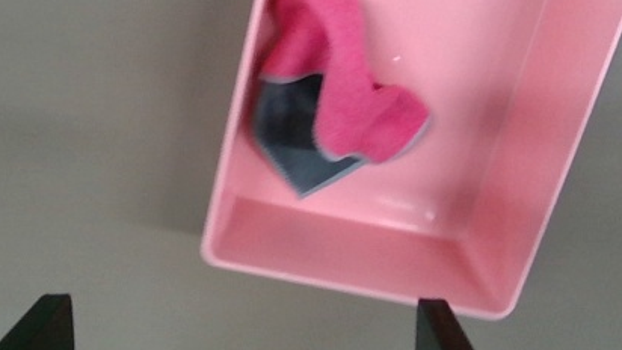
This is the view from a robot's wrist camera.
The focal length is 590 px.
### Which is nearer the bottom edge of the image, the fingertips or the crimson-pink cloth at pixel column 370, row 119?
the fingertips

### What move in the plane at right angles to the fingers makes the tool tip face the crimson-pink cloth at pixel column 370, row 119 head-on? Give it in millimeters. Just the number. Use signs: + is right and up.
78, 9

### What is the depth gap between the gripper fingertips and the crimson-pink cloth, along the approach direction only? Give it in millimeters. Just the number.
298

